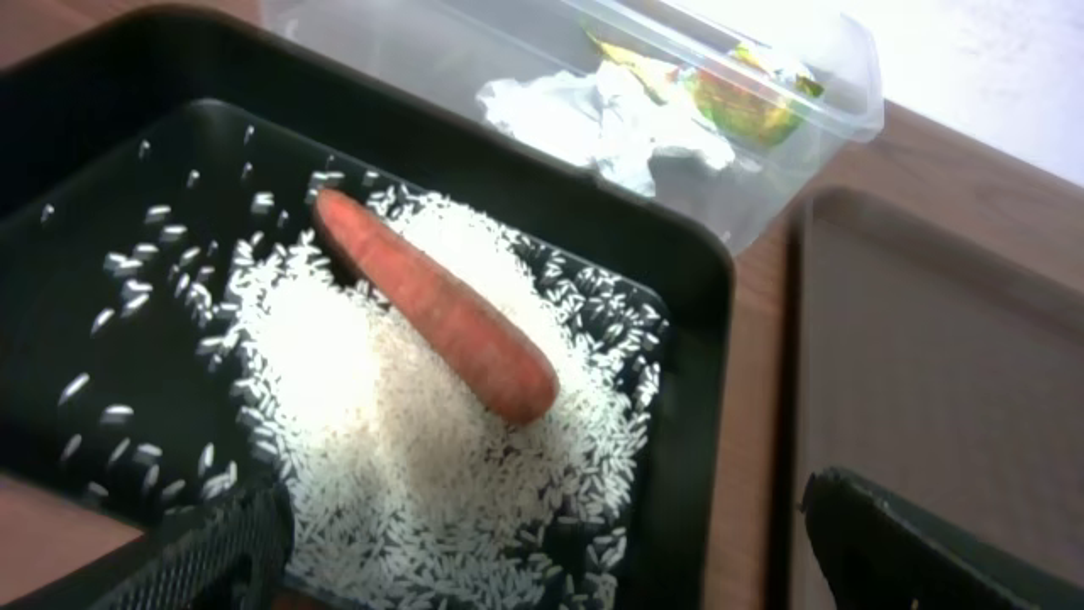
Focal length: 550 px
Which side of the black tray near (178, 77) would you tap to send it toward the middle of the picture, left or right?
left
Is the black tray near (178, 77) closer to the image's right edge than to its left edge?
no
